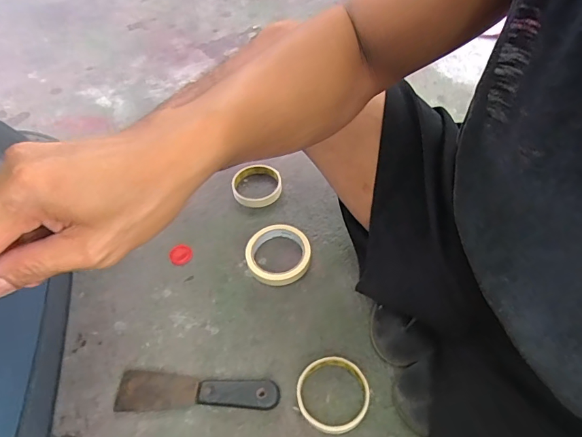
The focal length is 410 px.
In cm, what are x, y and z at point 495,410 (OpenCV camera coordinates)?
(18.8, 17.6, 37.6)

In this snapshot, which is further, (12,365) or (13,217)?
(12,365)

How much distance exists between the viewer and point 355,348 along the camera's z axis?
541 mm

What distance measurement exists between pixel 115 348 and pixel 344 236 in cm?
36.2

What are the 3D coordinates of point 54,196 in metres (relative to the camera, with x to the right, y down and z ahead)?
(-0.117, -0.011, 0.206)

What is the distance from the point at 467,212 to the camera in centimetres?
35.0

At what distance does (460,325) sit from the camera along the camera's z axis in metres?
0.431

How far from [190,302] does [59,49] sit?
800 mm

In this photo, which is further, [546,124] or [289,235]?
[289,235]

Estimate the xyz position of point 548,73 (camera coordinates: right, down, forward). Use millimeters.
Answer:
(156, -88, 240)

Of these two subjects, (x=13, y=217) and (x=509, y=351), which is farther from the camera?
(x=509, y=351)

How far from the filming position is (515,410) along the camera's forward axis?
0.366 m

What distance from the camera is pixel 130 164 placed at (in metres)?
0.235

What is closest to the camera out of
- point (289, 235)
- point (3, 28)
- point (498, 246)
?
point (498, 246)

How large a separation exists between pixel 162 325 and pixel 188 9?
91.6cm

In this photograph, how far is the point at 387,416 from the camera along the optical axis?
0.488 metres

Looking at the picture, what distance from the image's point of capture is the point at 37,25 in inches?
43.59

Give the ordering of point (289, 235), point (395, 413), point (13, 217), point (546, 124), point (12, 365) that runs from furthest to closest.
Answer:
1. point (289, 235)
2. point (395, 413)
3. point (12, 365)
4. point (546, 124)
5. point (13, 217)

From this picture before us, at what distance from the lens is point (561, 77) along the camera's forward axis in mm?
233

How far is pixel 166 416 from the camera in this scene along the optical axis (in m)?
0.502

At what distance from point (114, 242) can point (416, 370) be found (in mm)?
411

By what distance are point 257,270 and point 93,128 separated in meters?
0.511

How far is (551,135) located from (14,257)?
1.062 feet
